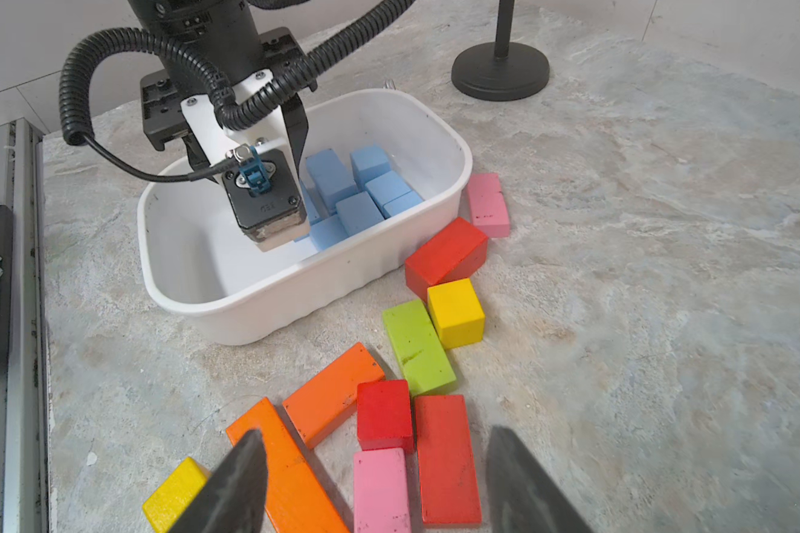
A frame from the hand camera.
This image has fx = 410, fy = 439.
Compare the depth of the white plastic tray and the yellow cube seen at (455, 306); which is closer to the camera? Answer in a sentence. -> The yellow cube is in front.
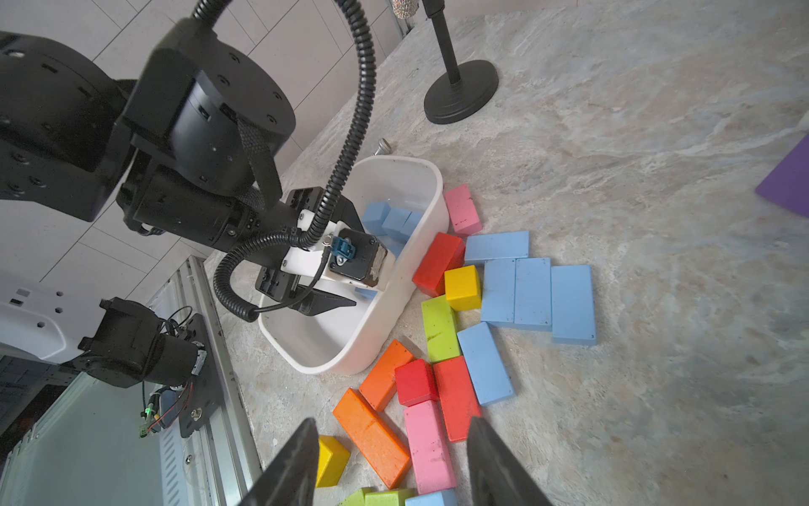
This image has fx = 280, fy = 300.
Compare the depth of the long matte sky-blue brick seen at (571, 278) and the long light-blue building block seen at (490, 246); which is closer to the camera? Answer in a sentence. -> The long matte sky-blue brick is in front.
